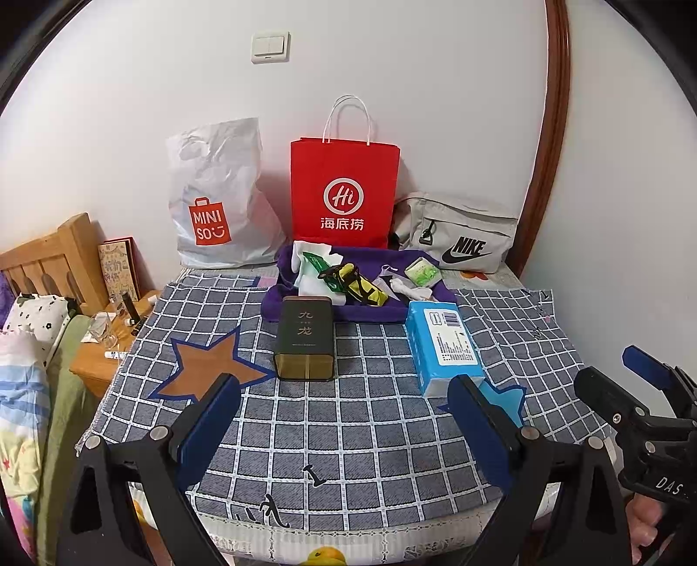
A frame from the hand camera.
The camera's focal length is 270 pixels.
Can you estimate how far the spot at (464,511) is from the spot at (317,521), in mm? Roughly 175 mm.
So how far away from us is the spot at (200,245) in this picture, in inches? Estimated at 19.8 in.
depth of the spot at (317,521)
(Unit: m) Estimated at 0.217 m.
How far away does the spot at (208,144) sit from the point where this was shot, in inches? Maybe 14.6 in.
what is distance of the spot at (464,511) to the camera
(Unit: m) Roughly 0.225 m.
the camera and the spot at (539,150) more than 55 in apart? No.
